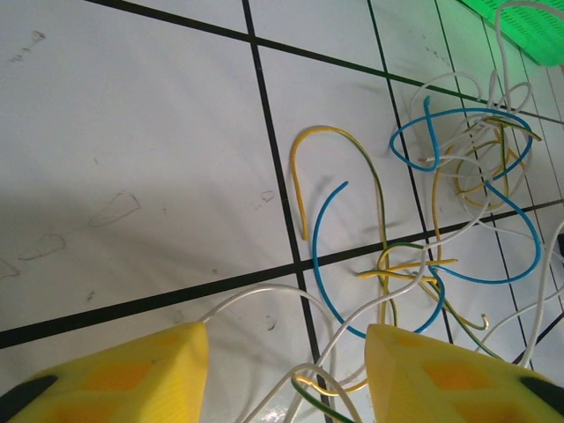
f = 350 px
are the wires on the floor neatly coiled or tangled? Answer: loose and tangled
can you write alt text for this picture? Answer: a gripper's view of several colorful wires scattered over a white tiled surface with dark lines.
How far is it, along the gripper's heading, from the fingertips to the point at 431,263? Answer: 9.2cm
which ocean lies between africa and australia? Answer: the indian ocean lies between africa and australia.
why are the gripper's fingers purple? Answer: they're not, they're yellow
